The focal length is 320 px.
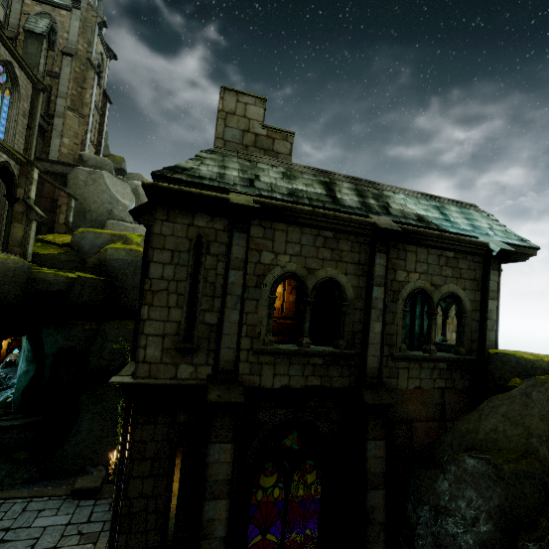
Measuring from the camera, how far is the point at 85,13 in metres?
29.9

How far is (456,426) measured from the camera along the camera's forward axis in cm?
771

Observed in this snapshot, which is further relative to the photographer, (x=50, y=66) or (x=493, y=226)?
(x=50, y=66)

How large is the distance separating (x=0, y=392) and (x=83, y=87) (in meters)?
25.3

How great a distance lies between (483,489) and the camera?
585 cm

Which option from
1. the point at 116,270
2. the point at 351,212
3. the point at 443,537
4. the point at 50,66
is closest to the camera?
the point at 443,537

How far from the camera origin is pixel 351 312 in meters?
8.10

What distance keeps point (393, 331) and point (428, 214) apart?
3.95 metres

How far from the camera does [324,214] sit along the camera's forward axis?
308 inches

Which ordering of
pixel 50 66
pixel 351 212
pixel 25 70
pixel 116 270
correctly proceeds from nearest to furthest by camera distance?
pixel 351 212 → pixel 116 270 → pixel 25 70 → pixel 50 66

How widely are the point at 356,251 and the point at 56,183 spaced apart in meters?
28.2

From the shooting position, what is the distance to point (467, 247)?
9.07 metres

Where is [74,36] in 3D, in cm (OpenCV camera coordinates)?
(-1689, -2024, 2883)

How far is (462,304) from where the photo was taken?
899cm

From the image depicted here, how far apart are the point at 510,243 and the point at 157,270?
10874 millimetres

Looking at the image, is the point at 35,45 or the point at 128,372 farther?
the point at 35,45

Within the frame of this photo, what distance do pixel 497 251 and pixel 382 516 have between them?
7.61 metres

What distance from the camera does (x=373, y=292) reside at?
8.14 metres

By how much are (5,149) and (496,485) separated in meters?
23.5

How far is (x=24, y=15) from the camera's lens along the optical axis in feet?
92.1

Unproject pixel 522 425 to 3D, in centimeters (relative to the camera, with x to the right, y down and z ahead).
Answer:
(510, 310, 613)

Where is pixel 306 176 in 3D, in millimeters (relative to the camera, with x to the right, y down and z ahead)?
(934, -2815, 9205)
